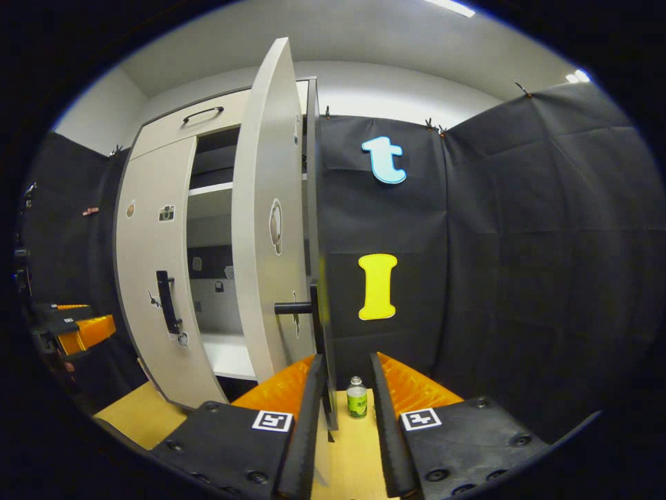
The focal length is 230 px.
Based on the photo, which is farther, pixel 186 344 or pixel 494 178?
pixel 494 178

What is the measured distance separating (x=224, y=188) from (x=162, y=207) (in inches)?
6.29

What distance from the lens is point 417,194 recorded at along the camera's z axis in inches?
39.92

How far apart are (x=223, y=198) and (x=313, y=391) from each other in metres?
0.530

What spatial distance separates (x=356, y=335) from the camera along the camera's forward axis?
992 millimetres

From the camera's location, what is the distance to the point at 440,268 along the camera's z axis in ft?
3.384

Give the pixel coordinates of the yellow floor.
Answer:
[142, 417]

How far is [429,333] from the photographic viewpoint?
103.5 cm

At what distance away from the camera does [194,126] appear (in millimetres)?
395

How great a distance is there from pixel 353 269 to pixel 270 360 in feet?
2.811

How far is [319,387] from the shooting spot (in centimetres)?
10.3

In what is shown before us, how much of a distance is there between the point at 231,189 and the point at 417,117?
1.200 m

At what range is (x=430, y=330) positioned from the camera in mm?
1035

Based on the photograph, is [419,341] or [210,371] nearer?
[210,371]

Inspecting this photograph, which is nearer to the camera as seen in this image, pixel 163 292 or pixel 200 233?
pixel 163 292

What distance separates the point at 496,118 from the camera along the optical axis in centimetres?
62.9

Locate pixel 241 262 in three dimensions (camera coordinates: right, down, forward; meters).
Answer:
(-0.061, 0.009, 0.139)

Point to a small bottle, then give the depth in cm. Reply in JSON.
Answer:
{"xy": [356, 398], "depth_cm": 57.3}

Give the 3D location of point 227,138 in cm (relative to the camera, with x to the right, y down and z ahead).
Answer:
(-26.8, -31.8, 45.3)
